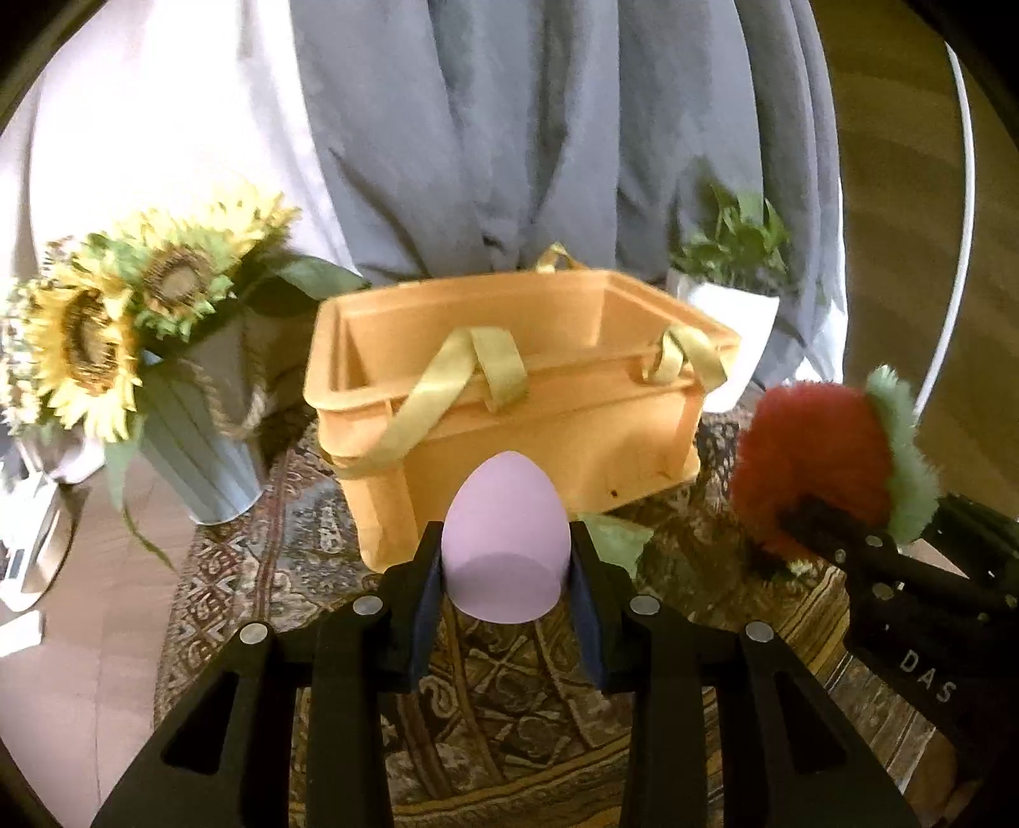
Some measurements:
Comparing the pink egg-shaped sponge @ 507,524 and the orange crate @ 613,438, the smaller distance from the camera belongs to the pink egg-shaped sponge.
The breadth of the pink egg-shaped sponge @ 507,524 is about 1.4 inches.
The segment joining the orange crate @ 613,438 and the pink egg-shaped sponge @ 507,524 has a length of 7.2 inches.
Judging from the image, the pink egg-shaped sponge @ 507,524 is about 2.0 inches long.
